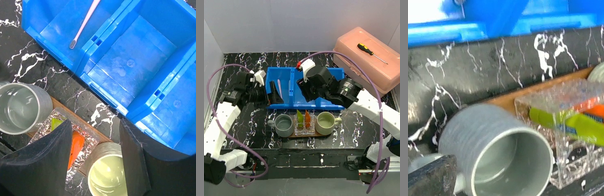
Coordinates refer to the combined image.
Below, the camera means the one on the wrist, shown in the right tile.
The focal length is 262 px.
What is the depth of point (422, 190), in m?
0.105
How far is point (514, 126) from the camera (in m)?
0.239
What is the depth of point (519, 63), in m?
0.349
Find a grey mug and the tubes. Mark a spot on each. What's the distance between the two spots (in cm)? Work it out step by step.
Grey mug: at (497, 158), depth ~ 32.9 cm
Tubes: at (587, 128), depth ~ 25.5 cm
Offset in the image plane ~ 10.6 cm
Depth offset = 32.9 - 25.5 = 7.4 cm
Straight-line distance = sqrt(offset in the image plane**2 + depth offset**2) = sqrt(10.6**2 + 7.4**2) = 12.9 cm
